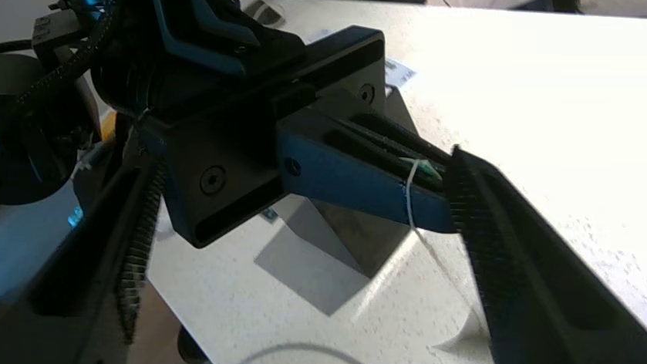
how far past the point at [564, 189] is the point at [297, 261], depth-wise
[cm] 8.3 centimeters, approximately.
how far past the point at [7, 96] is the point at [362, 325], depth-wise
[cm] 30.8 centimeters, approximately.
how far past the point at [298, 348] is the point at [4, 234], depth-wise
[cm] 223.3 centimeters, approximately.
